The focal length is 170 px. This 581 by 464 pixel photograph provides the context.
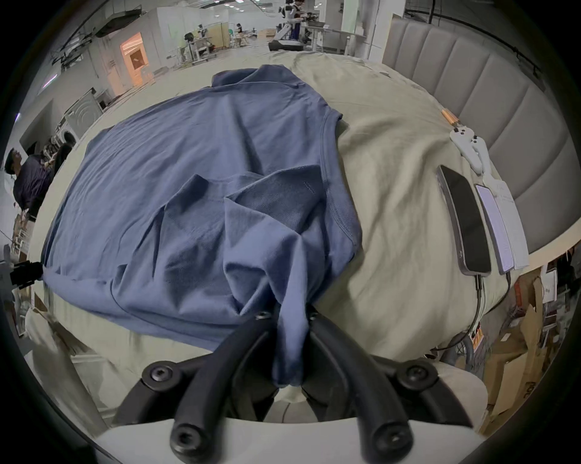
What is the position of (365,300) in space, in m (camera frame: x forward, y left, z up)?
(0.119, -0.058, -0.053)

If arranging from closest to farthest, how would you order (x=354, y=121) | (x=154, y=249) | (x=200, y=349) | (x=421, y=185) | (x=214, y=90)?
1. (x=200, y=349)
2. (x=154, y=249)
3. (x=421, y=185)
4. (x=354, y=121)
5. (x=214, y=90)

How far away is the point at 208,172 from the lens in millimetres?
168

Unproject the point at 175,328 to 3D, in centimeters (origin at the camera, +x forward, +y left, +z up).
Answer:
(10.9, 9.7, -8.1)

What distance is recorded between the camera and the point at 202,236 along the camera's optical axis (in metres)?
0.131

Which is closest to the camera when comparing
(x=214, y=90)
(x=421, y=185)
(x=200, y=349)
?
(x=200, y=349)

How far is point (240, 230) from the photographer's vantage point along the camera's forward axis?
0.124 m

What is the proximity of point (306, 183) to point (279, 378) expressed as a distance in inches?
5.92

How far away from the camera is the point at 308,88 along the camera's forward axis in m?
0.261

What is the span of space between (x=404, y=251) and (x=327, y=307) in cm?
8.6

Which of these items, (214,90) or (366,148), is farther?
(214,90)

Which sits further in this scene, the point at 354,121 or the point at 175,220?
the point at 354,121

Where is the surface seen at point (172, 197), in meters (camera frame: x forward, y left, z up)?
(0.146, 0.121, 0.035)

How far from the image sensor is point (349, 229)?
138 millimetres

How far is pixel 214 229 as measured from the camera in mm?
136

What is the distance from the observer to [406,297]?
0.117 meters

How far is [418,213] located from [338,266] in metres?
0.110

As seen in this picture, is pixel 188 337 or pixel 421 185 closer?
pixel 188 337

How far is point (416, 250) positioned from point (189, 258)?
0.655ft

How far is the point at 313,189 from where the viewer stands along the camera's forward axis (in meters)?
0.152

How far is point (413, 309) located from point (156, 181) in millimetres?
305

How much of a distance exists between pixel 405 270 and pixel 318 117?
0.228 m

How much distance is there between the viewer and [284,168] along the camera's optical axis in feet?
0.557
